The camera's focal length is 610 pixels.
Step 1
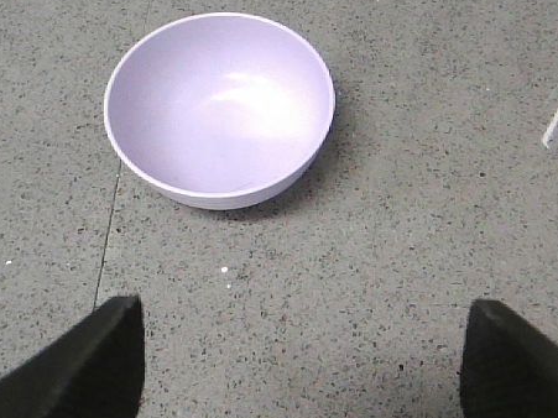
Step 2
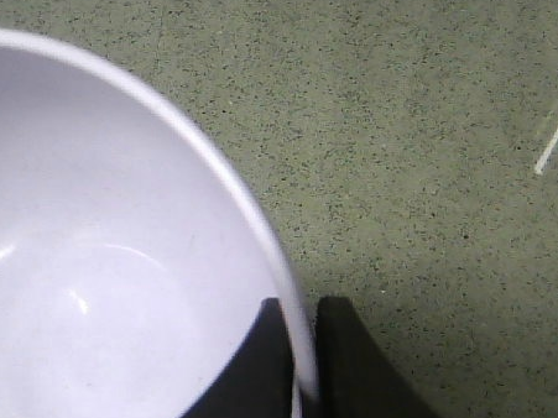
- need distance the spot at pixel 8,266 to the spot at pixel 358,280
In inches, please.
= 10.8
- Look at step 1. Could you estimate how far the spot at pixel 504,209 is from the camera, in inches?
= 15.0
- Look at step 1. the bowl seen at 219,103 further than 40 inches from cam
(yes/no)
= no
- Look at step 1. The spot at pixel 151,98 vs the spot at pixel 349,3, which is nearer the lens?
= spot at pixel 151,98
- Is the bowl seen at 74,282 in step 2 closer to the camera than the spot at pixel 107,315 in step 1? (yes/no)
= no
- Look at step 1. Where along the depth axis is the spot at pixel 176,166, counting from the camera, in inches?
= 15.0
